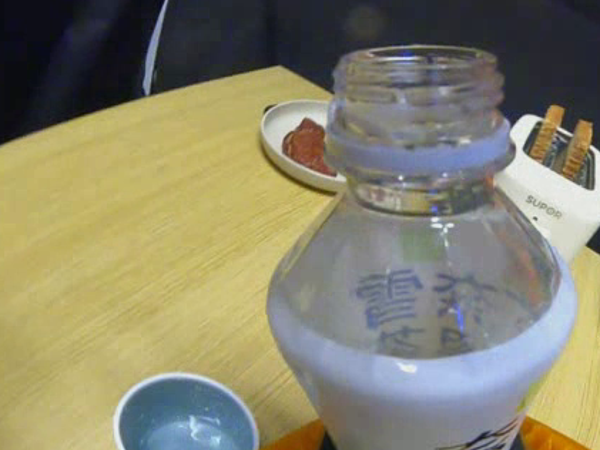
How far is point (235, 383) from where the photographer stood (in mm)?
342

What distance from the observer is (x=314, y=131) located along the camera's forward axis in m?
0.619

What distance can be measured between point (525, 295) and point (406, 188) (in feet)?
0.100

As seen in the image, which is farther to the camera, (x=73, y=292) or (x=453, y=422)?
(x=73, y=292)

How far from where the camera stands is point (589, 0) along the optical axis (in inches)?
17.48

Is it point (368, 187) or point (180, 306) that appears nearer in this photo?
point (368, 187)

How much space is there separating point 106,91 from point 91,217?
0.637m

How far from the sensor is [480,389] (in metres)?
0.069

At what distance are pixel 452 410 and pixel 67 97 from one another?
3.411ft

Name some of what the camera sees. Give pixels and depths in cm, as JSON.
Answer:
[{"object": "bottle", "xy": [422, 325], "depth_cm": 7.3}, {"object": "wooden table", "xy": [73, 269], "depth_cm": 40.2}]

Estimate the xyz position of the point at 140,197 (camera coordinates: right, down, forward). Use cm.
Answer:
(-17.9, -3.4, 49.8)

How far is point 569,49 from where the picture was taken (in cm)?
49.3

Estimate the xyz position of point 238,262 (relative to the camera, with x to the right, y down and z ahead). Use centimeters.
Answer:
(-6.0, 4.1, 44.9)

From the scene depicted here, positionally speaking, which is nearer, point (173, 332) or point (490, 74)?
point (490, 74)

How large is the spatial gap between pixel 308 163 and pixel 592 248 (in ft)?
1.436

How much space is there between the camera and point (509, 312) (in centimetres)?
7.3

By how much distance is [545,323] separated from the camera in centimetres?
7.3

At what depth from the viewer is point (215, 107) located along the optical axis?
698 millimetres
